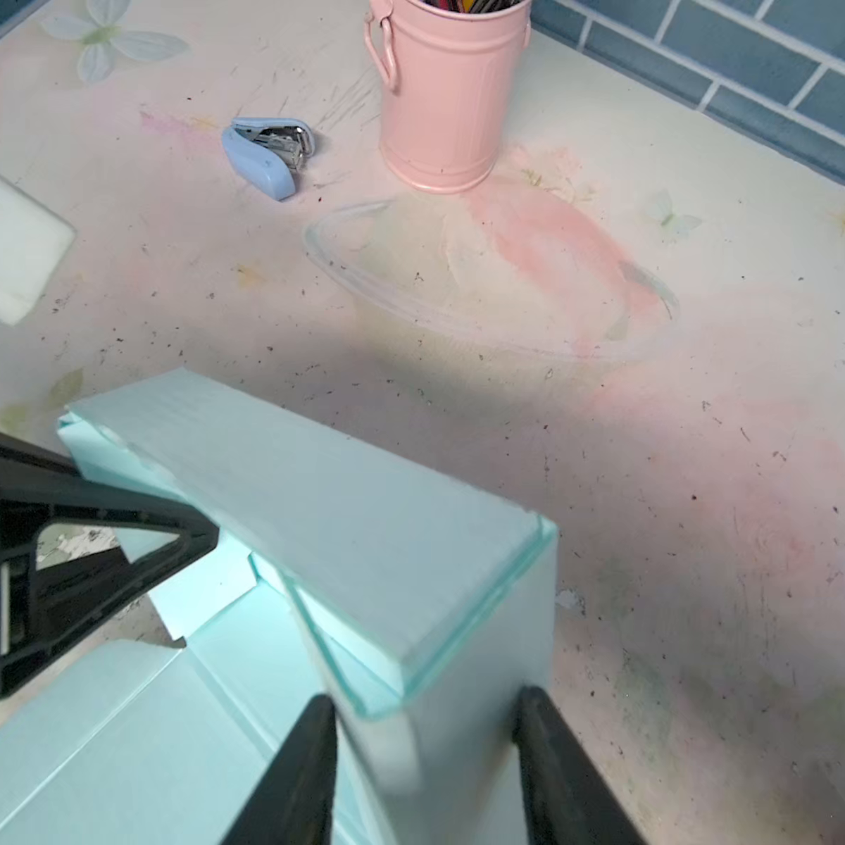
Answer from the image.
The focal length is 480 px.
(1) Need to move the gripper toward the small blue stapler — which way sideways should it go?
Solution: Left
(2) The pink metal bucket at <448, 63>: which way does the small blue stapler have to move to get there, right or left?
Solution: Right
